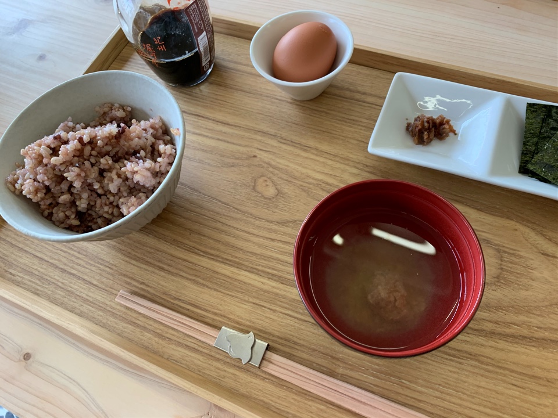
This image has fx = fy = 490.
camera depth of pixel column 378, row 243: 31.8 cm
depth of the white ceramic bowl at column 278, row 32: 37.8 cm
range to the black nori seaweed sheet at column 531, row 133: 34.0 cm
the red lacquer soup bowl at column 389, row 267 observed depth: 31.0 cm
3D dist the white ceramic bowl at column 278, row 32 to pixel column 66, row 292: 24.5 cm
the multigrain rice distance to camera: 31.4 cm
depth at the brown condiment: 35.0 cm
